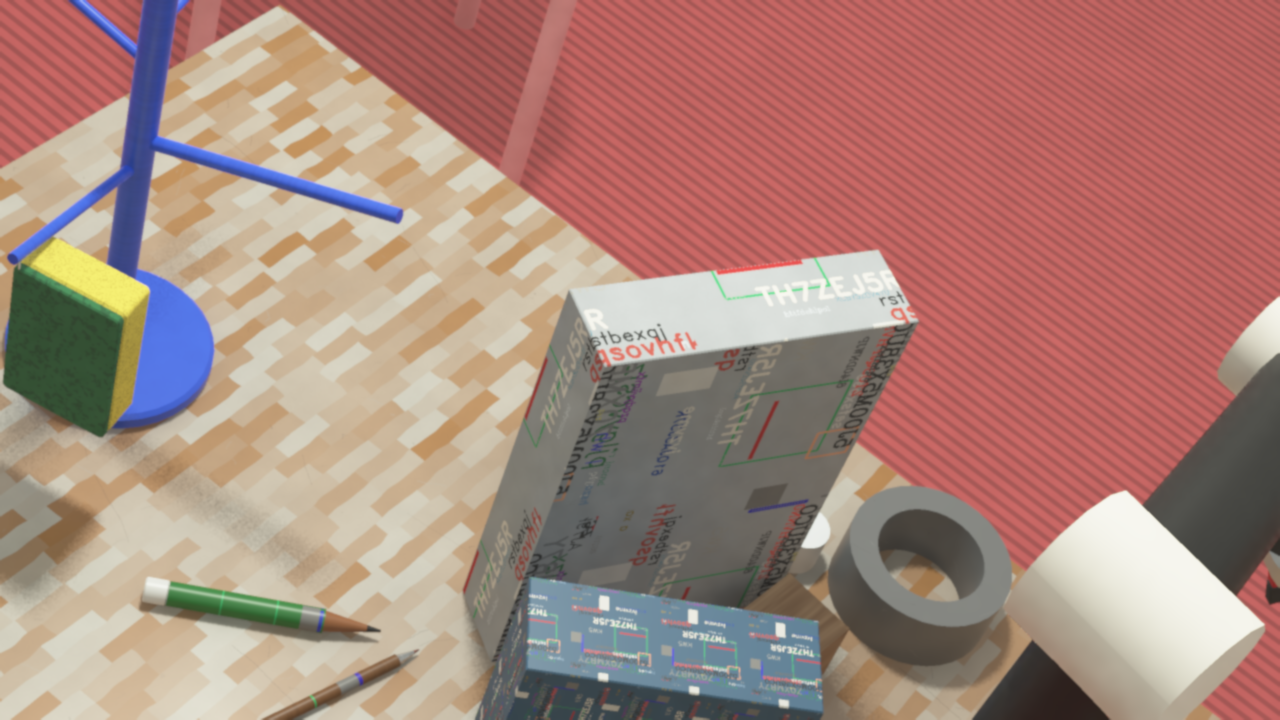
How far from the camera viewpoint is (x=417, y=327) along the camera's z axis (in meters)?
1.693

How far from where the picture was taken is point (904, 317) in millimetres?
1394

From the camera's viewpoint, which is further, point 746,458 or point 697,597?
point 697,597

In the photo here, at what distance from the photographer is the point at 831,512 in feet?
5.515

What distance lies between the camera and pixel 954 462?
2863mm

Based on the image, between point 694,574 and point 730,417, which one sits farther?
point 694,574

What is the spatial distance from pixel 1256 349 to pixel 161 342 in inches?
29.21

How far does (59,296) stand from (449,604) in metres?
0.331

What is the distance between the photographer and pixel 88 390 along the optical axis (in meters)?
1.429

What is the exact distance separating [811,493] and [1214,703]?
1.369 meters

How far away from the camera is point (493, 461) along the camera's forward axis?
1632 mm

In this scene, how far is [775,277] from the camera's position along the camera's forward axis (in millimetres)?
1387

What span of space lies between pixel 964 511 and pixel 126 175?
0.607 meters

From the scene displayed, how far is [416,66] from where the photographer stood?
10.061ft

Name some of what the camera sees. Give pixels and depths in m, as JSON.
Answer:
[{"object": "sponge", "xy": [74, 335], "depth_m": 1.400}, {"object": "marker", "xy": [248, 607], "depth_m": 1.489}]

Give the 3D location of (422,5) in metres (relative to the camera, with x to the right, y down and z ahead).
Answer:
(-0.285, -0.465, 3.145)

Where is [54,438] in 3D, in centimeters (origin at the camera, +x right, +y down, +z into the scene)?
(-37.8, 5.1, 155.1)

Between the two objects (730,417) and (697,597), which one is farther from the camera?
(697,597)
